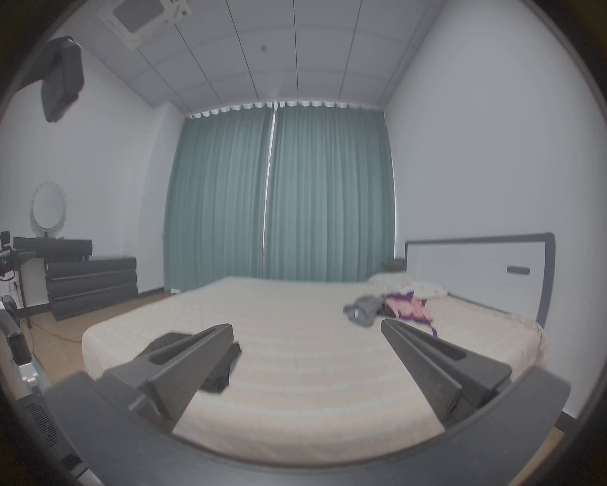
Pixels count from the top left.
(1) Which is nearer to the camera, would you say: the spot at pixel (346, 290) or the spot at pixel (322, 328)?
Solution: the spot at pixel (322, 328)
(2) Is the distance from the camera to the spot at pixel (389, 120) greater than the distance to the spot at pixel (438, 163)? Write 1 for yes and 0 for no.
Solution: 1
(3) is the spot at pixel (441, 251) more distant from the lens than the spot at pixel (192, 252)
Write 1 for yes and 0 for no.
Solution: 0
